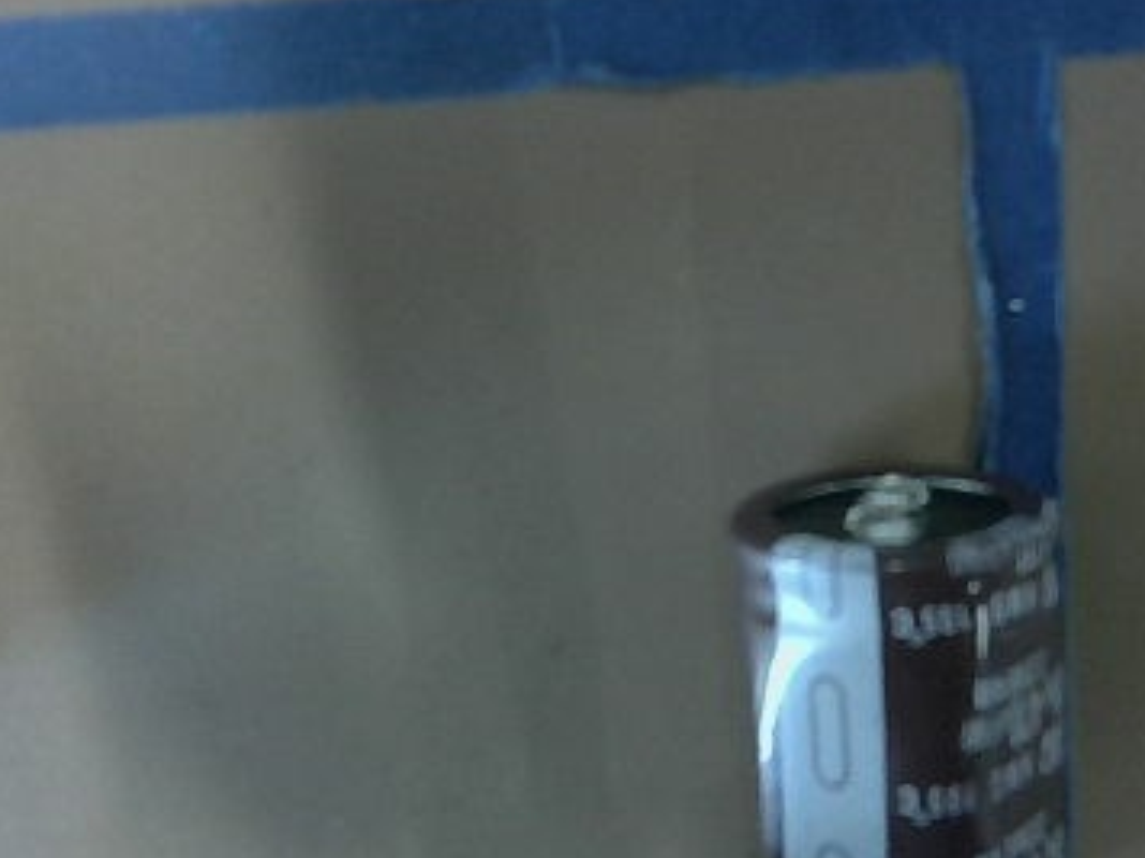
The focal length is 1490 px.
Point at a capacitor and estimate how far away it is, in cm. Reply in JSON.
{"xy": [902, 589], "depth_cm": 12.3}
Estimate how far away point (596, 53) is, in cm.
14.1
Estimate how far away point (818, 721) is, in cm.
12.8
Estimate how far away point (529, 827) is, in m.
0.160
